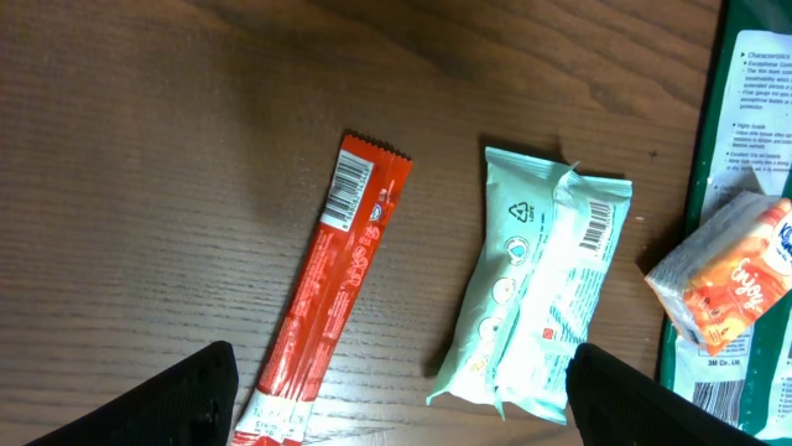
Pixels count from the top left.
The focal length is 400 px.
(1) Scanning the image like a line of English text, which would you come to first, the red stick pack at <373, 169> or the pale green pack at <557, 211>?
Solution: The red stick pack
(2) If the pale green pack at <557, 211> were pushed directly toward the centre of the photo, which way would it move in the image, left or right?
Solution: Left
